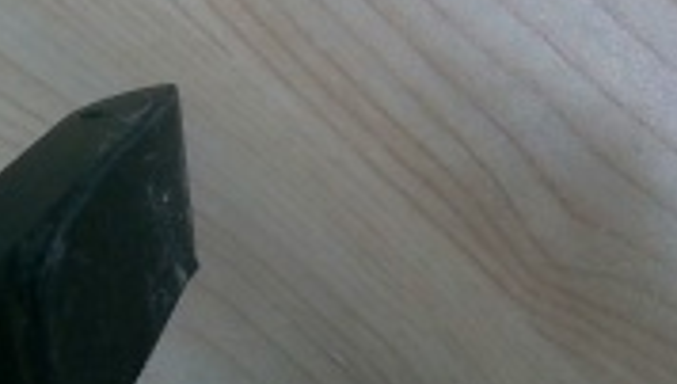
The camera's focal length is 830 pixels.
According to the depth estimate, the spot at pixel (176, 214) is ten centimetres from the camera.
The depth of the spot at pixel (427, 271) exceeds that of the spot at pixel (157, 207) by five centimetres.
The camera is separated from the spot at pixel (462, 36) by fourteen centimetres.
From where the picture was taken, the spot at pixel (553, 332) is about fourteen centimetres away.
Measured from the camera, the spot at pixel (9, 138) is fifteen centimetres away.
